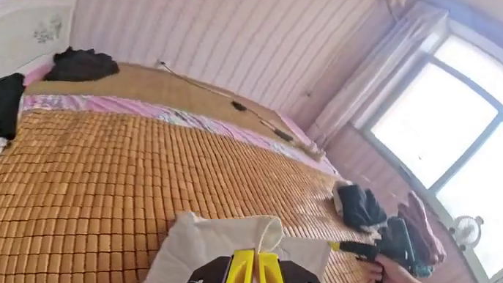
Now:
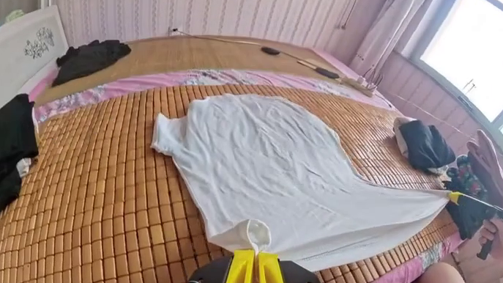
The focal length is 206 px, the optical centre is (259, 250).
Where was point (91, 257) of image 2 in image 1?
[39, 249]
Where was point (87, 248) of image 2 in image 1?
[38, 239]
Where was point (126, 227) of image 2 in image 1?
[77, 230]
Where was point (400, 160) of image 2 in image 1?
[335, 218]
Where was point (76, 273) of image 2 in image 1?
[22, 260]
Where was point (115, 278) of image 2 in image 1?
[57, 273]
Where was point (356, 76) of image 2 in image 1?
[309, 141]
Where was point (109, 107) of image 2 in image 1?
[87, 118]
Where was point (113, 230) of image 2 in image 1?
[65, 230]
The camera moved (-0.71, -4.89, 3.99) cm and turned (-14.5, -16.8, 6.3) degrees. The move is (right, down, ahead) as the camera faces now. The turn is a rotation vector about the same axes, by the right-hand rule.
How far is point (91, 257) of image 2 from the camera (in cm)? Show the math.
In image 1: (39, 249)
Lens distortion: too large to triangulate
Depth by eye ≈ 29.5 cm
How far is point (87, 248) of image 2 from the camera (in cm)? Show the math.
In image 1: (38, 239)
Lens distortion: too large to triangulate
Depth by eye ≈ 29.9 cm
